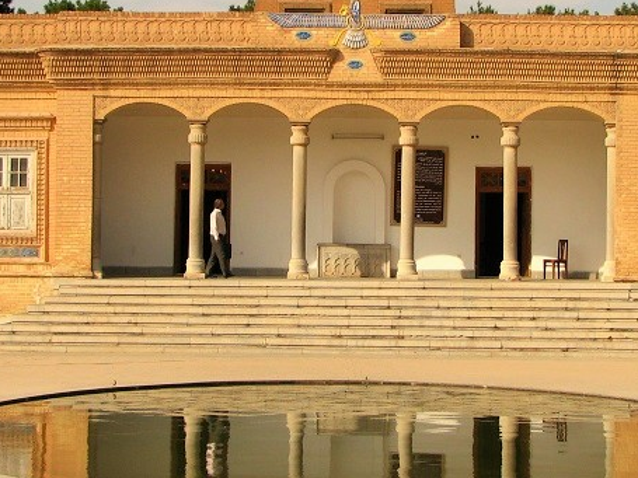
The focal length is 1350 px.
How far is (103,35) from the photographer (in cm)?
2592

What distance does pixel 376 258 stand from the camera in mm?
27332

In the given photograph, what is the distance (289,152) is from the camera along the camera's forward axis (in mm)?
28049

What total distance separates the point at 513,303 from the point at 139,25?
8.86 metres

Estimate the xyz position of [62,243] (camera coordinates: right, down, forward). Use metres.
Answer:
(-4.78, 0.08, 25.24)

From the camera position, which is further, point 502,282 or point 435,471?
point 502,282

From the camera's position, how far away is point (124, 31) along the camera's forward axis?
85.0 ft

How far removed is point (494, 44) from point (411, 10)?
279 cm

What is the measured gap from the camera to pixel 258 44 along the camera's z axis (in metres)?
25.5

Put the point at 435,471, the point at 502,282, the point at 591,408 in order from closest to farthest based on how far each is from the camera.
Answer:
1. the point at 435,471
2. the point at 591,408
3. the point at 502,282

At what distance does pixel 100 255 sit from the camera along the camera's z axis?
25.8 metres

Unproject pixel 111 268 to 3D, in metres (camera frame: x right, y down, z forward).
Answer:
(-4.28, 0.61, 27.95)

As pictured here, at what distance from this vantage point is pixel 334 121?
2804cm

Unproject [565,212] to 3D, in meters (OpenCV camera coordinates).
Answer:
(5.06, -0.55, 27.69)

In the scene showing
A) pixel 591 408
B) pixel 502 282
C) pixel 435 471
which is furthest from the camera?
pixel 502 282

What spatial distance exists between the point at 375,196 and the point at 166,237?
4.39 meters

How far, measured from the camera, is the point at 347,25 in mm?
25613

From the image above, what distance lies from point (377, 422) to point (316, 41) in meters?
14.0

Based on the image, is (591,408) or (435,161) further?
(435,161)

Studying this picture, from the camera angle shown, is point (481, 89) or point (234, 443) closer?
point (234, 443)

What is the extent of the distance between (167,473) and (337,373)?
322 inches

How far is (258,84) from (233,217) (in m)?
3.61

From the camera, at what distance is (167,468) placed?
990 centimetres
